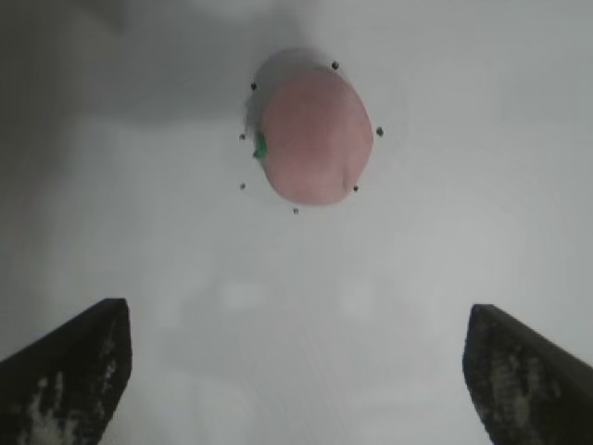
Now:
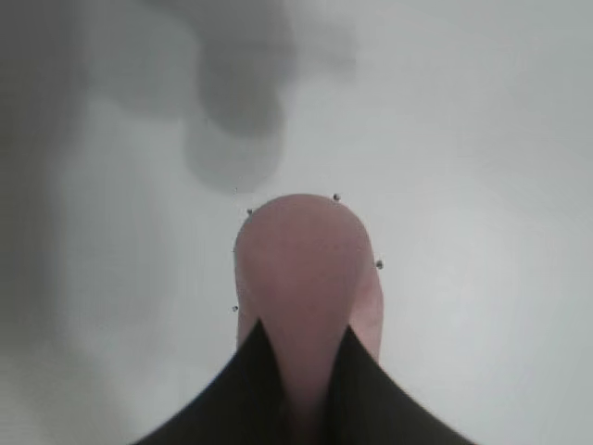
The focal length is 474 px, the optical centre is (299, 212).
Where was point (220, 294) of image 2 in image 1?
[226, 175]
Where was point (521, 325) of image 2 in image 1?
[527, 187]
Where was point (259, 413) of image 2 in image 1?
on the gripper
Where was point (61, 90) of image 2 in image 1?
out of view
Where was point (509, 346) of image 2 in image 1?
[516, 209]
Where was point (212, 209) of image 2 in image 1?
[214, 86]
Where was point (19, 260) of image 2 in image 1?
[26, 151]
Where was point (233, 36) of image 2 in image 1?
out of view
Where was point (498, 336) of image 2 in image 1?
[506, 200]
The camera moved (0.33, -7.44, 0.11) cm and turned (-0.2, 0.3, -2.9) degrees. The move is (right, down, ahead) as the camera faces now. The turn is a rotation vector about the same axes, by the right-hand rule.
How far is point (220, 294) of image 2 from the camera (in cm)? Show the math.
In image 1: (226, 175)
Lens distortion: small
Corrected for the turn = (226, 175) rotated by (0.2, -0.3, 2.9) degrees = (225, 170)
Shift in y = 170 - 294 = -124 px
Pixels from centre = 170 - 212 = -42 px
Depth = (focal length * move down - pixels from centre * move ahead) / shift = (474 * (-7.44) - (-42) * 0.11) / (-124) = (-3526.56 - (-4.62)) / (-124) = -3521.94 / (-124) = 28.4 cm
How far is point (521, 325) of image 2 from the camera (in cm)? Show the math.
In image 1: (527, 187)
Lens distortion: small
Corrected for the turn = (527, 187) rotated by (0.2, -0.3, 2.9) degrees = (525, 197)
Shift in y = 197 - 325 = -128 px
Pixels from centre = 197 - 212 = -15 px
Depth = (focal length * move down - pixels from centre * move ahead) / shift = (474 * (-7.44) - (-15) * 0.11) / (-128) = (-3526.56 - (-1.65)) / (-128) = -3524.91 / (-128) = 27.5 cm
